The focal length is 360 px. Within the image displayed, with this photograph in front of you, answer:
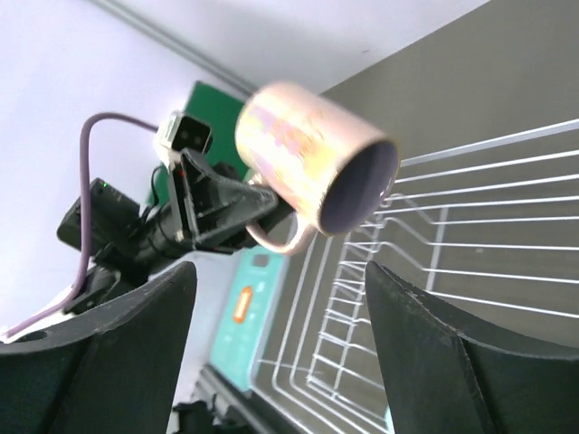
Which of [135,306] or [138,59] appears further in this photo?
[138,59]

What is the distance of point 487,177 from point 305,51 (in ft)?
1.725

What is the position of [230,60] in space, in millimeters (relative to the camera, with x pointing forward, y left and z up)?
(901, 151, 408)

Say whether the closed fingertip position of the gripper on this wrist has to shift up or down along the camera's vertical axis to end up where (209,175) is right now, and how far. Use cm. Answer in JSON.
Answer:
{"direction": "up", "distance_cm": 6.1}

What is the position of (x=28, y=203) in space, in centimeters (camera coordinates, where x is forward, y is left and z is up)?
(72.9, 54.3, 3.3)

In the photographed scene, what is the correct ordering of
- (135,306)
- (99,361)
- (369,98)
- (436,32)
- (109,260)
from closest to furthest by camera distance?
(99,361) → (135,306) → (109,260) → (436,32) → (369,98)

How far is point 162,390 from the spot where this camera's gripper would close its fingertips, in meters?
0.063

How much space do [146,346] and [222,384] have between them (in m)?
0.753

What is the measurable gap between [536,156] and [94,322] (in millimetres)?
455

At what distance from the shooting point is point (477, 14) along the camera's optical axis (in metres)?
0.553

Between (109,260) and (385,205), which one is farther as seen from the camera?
(385,205)

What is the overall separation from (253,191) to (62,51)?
741mm

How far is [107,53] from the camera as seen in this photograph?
805 millimetres

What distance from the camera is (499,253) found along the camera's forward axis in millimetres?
383

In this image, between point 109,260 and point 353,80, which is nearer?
point 109,260

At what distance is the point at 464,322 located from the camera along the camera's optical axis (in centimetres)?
8.4

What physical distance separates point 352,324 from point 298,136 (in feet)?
1.127

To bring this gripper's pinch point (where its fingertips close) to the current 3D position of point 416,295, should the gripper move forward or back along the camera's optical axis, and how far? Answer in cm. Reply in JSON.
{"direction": "back", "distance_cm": 4.6}

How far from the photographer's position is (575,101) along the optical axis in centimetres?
37.7

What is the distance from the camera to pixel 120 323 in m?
0.083

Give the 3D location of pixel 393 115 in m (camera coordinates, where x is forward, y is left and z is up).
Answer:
(0.632, -0.185, 0.187)

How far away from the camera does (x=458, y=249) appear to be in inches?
16.80

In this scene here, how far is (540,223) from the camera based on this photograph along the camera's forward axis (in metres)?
0.361

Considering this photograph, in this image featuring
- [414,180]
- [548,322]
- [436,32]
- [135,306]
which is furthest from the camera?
[436,32]

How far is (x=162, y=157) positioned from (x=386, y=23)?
51.2cm

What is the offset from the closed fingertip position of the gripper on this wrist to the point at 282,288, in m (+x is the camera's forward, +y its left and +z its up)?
(0.572, 0.010, -0.120)

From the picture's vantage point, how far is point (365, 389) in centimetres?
46.1
